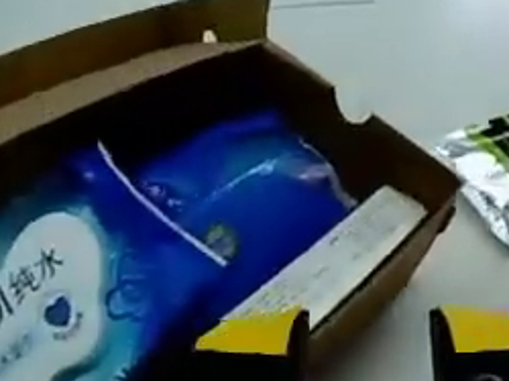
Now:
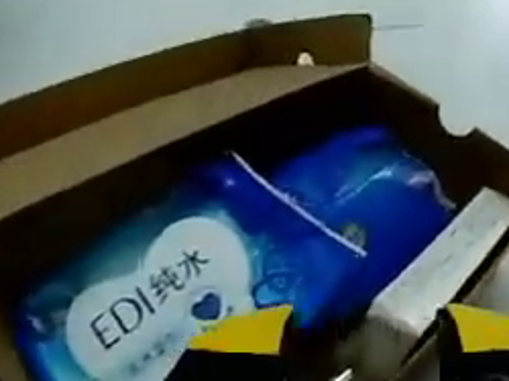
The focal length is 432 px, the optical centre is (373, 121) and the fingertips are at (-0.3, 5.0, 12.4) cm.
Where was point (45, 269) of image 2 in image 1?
out of view
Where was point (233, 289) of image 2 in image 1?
[84, 294]
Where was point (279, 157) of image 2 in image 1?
[159, 145]
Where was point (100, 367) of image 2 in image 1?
out of view
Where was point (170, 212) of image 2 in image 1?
[35, 206]
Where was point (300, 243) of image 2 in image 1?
[155, 247]
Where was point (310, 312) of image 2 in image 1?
[159, 326]
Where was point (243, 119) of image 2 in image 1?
[111, 103]
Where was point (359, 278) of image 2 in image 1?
[218, 289]
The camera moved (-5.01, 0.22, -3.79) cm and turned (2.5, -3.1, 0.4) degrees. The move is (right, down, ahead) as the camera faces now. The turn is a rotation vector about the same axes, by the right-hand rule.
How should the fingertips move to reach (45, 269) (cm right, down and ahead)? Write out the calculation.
In image 1: out of view, so can't triangulate
Depth by eye ~ 16.1 cm
Right of the camera ~ -16.5 cm
Down from the camera ~ 7.5 cm
Offset = (right, down, depth) - fingertips = (-16.5, 7.5, 16.1) - (-0.3, 5.0, 12.4) = (-16.2, 2.5, 3.7) cm
Between the fingers? no
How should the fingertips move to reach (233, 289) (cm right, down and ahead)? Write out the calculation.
In image 1: (84, 294)
Lens distortion: too large to triangulate
Depth by eye ~ 18.7 cm
Right of the camera ~ -6.7 cm
Down from the camera ~ 8.0 cm
Offset = (right, down, depth) - fingertips = (-6.7, 8.0, 18.7) - (-0.3, 5.0, 12.4) = (-6.4, 3.0, 6.3) cm
Between the fingers? no
